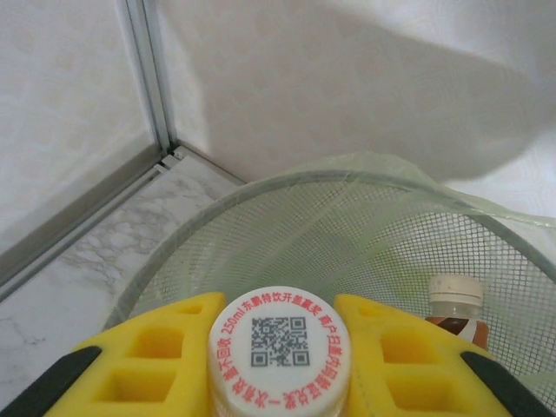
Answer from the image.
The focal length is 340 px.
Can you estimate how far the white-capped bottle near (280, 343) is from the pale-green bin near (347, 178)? 168 millimetres
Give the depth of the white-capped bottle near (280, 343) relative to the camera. 66 millimetres
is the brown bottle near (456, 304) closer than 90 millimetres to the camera no
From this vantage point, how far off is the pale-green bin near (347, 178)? 222 millimetres
